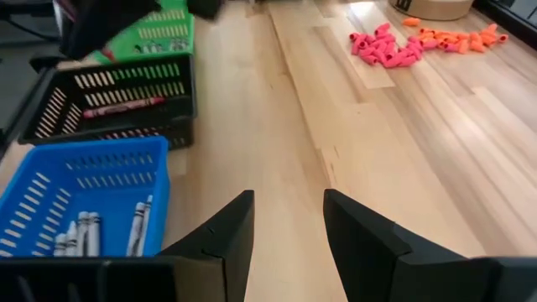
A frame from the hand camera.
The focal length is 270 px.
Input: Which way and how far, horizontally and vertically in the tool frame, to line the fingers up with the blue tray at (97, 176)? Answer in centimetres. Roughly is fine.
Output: Move 16 centimetres to the left and 5 centimetres down.
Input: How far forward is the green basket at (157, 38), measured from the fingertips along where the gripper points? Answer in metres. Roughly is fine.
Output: 0.36 metres ahead.
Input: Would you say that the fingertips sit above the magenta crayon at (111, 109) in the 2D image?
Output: No.
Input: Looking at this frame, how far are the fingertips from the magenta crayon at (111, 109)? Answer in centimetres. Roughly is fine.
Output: Estimated at 30 centimetres.
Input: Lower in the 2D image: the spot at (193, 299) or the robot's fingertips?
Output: In the 2D image, the spot at (193, 299) appears lower than the robot's fingertips.
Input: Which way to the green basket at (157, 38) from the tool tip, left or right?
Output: Left, no doubt.
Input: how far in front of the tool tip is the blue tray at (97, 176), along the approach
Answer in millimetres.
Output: Close to 126 millimetres.
